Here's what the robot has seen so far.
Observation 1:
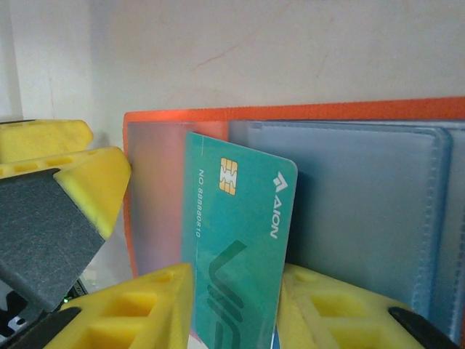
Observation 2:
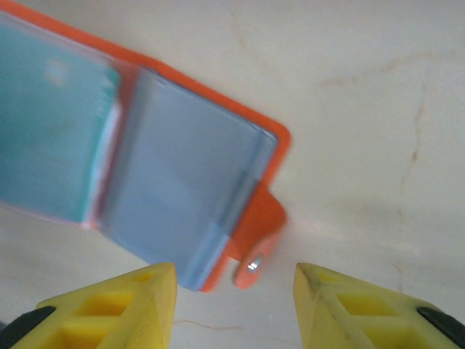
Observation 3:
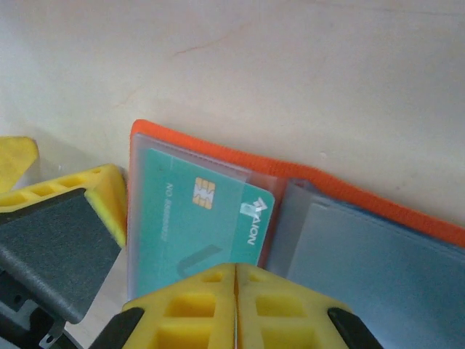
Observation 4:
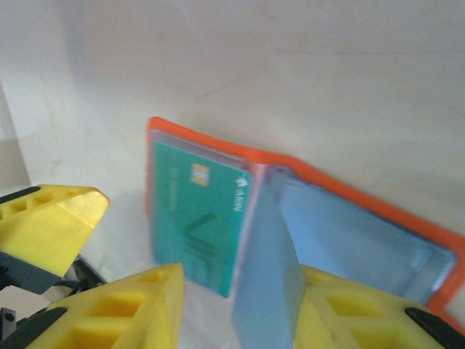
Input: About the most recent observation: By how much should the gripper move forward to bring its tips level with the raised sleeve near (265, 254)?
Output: approximately 38 millimeters
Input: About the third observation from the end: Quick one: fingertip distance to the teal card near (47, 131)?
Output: approximately 114 millimeters
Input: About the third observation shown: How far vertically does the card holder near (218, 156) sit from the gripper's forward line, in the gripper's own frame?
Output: 29 millimeters up
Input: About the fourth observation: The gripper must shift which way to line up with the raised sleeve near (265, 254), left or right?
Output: right
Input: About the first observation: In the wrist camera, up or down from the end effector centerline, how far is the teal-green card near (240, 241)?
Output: 12 millimeters up
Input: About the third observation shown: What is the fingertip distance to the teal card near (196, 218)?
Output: approximately 29 millimeters
